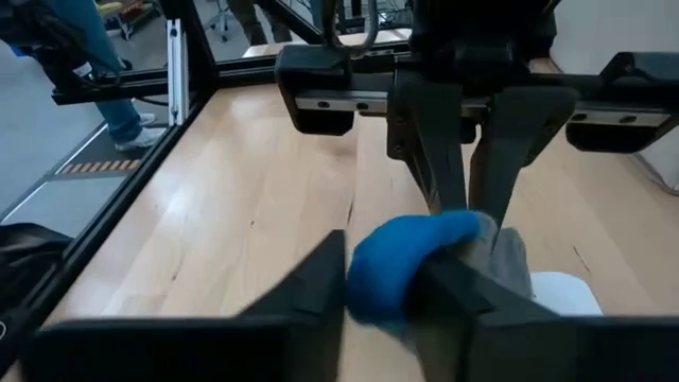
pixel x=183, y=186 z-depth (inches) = 14.7
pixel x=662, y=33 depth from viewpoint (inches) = 10.2
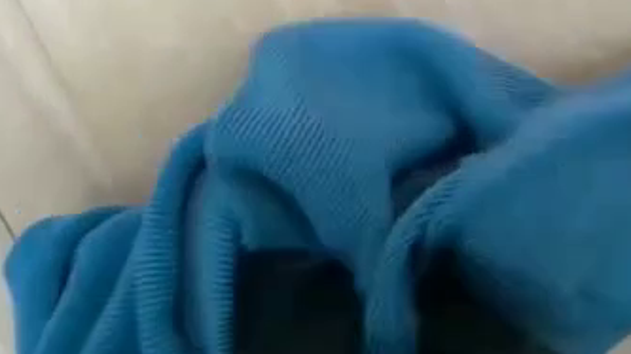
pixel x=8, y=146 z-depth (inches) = 3.4
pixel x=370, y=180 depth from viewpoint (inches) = 3.0
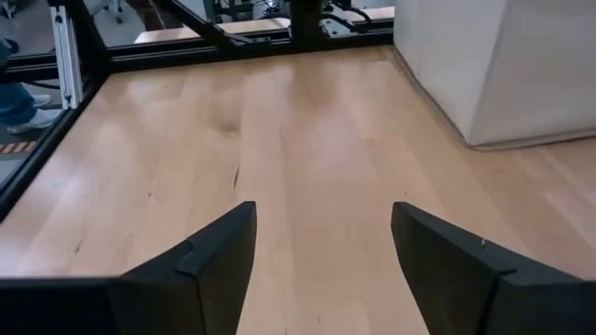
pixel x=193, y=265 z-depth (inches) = 2.4
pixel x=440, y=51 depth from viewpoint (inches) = 13.9
